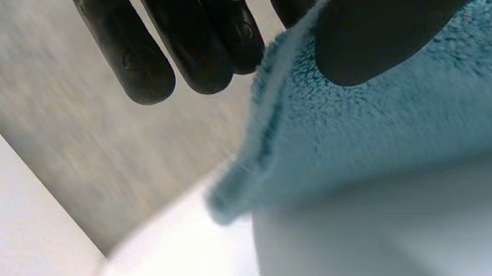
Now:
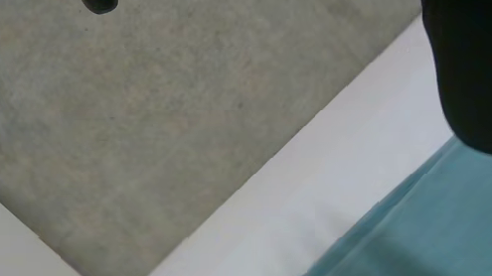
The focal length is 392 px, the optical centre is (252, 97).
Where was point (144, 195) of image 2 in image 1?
[146, 141]
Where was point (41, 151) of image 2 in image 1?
[42, 79]
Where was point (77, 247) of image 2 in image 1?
[68, 187]
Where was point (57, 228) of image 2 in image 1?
[50, 164]
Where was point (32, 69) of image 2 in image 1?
out of view
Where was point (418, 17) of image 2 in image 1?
out of view
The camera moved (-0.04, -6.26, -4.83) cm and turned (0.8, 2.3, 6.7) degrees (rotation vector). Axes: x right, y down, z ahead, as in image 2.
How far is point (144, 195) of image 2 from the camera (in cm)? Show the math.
Same point in image 1: (146, 141)
Lens distortion: small
Corrected for the turn = (146, 141) rotated by (-0.8, -2.3, -6.7) degrees = (135, 160)
Shift in y = 160 - 195 = -35 px
Pixels from centre = 160 - 97 = 63 px
Depth = (focal length * move down - pixels from centre * move ahead) / shift = (392 * (-6.26) - 63 * (-4.83)) / (-35) = (-2453.92 - (-304.29)) / (-35) = -2149.63 / (-35) = 61.4 cm
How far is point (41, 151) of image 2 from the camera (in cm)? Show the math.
Same point in image 1: (42, 79)
Lens distortion: small
Corrected for the turn = (42, 79) rotated by (-0.8, -2.3, -6.7) degrees = (21, 110)
Shift in y = 110 - 151 = -41 px
Pixels from centre = 110 - 97 = 13 px
Depth = (focal length * move down - pixels from centre * move ahead) / shift = (392 * (-6.26) - 13 * (-4.83)) / (-41) = (-2453.92 - (-62.79)) / (-41) = -2391.13 / (-41) = 58.3 cm
